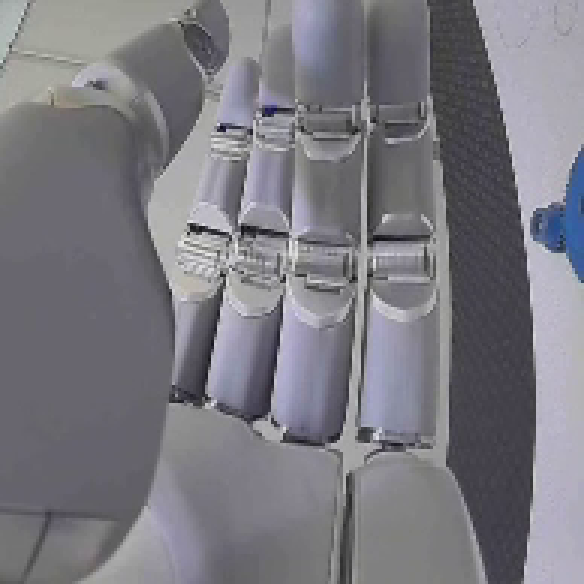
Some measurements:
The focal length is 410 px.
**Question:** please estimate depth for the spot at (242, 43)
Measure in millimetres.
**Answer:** approximately 1213 millimetres

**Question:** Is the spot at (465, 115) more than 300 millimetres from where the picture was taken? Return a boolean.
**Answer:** true

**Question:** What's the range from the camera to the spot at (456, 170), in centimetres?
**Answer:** approximately 39.6 centimetres

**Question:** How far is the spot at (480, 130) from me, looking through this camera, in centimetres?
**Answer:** approximately 34.3 centimetres

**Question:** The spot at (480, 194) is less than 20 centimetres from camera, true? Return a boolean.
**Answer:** false

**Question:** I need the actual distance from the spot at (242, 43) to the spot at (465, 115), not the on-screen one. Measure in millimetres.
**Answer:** approximately 1029 millimetres

